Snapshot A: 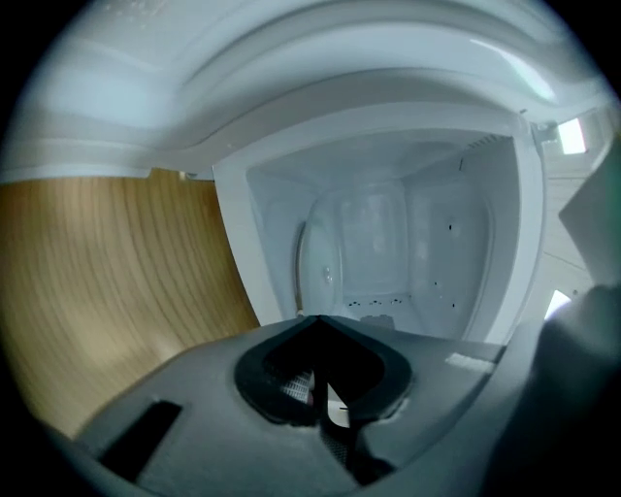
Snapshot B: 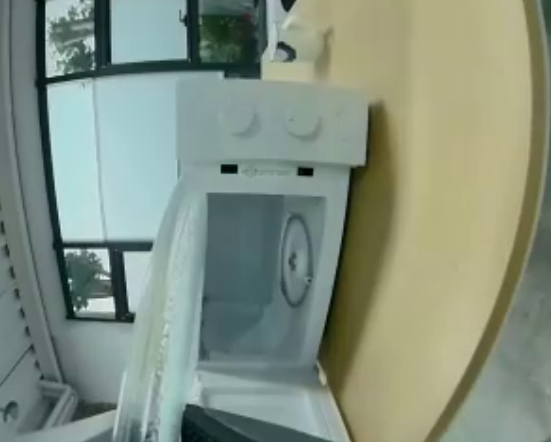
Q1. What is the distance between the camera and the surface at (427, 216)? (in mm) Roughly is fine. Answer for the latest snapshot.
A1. 297 millimeters

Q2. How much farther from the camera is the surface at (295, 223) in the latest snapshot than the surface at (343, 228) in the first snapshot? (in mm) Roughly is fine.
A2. 249 millimeters

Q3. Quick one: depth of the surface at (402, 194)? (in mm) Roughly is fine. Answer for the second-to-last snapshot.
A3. 275 millimeters

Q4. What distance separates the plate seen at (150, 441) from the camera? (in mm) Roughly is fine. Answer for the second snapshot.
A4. 68 millimeters

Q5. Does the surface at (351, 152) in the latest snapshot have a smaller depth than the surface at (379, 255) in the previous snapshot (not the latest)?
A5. No

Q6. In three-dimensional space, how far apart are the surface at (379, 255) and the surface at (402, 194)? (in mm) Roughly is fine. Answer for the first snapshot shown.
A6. 146 millimeters

